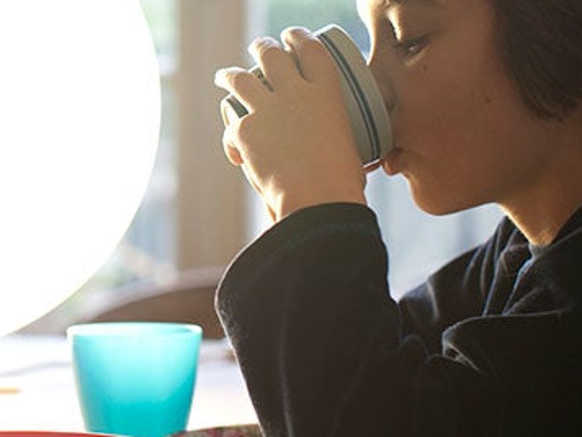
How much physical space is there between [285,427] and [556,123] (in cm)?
34

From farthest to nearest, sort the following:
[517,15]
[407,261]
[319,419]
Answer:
[407,261] → [517,15] → [319,419]

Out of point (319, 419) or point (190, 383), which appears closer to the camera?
point (319, 419)

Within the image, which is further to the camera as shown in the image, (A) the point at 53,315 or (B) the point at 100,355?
(A) the point at 53,315

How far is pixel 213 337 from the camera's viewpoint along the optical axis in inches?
76.2

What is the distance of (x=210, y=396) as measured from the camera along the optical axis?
1281mm

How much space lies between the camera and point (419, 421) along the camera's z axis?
73 centimetres

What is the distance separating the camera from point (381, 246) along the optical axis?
0.78 m

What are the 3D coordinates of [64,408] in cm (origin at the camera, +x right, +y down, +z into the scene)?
(-18, 15, 119)

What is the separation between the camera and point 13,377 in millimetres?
1366

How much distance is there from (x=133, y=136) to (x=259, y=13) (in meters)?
1.56

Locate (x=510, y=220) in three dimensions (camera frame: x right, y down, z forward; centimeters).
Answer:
(16, 0, 109)

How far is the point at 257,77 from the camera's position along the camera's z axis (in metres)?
0.89

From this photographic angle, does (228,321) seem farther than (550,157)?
No

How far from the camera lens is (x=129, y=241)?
8.92ft

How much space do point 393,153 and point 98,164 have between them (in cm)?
22

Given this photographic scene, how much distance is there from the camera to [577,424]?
0.75 metres

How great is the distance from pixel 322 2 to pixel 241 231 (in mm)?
431

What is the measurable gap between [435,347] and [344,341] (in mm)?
368

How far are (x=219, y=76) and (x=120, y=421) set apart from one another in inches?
9.4

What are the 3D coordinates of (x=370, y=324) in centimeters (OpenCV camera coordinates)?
(4, 5, 75)

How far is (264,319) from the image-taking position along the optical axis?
75cm

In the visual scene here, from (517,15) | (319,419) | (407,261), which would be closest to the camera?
(319,419)
